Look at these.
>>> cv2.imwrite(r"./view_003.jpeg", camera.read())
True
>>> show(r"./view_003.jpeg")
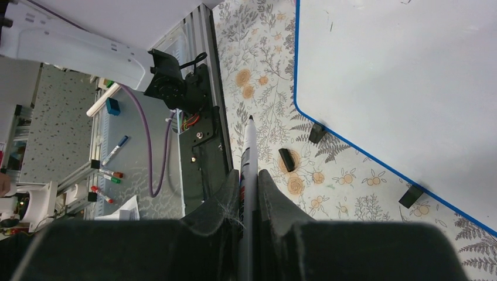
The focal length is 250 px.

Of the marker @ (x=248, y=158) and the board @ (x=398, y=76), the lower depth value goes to the marker.
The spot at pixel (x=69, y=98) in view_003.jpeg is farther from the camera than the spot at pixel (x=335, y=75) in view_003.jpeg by 185 cm.
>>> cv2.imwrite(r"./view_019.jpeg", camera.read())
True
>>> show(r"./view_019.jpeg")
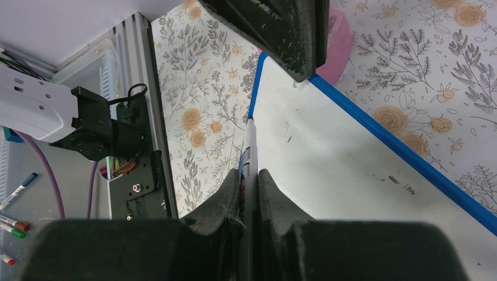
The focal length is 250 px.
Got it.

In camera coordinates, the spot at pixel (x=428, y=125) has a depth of 30 cm.
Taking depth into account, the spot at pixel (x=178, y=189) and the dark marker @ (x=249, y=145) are 30 cm apart.
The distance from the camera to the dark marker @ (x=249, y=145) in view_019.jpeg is 16 cm.
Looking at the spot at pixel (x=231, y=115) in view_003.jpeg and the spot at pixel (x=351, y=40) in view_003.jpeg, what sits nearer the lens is the spot at pixel (x=351, y=40) in view_003.jpeg.
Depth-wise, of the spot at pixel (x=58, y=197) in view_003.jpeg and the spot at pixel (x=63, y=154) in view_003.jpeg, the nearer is the spot at pixel (x=58, y=197) in view_003.jpeg.
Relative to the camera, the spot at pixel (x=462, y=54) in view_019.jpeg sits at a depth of 30 cm.
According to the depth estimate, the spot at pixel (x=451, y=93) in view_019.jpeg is 30 cm from the camera.
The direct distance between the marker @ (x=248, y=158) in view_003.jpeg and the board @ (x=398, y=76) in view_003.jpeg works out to 19 cm.
